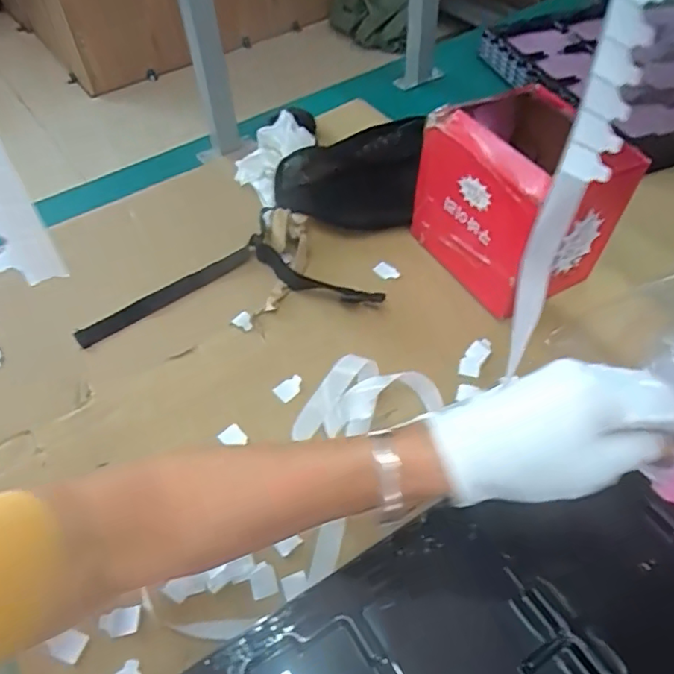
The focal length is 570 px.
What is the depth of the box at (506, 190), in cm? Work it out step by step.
Edges: (424, 127), (606, 246)
Physical size ≈ 21.2 cm
Apparent size = √((606 - 424)² + (246 - 127)²) = 217 px
Distance from the camera = focal length · physical size / apparent size = 570 · 21.2 / 217 = 55.7 cm
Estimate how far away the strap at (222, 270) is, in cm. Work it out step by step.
Edges: (74, 338), (379, 292)
Physical size ≈ 32.2 cm
Apparent size = √((379 - 74)² + (338 - 292)²) = 308 px
Distance from the camera = focal length · physical size / apparent size = 570 · 32.2 / 308 = 59.6 cm
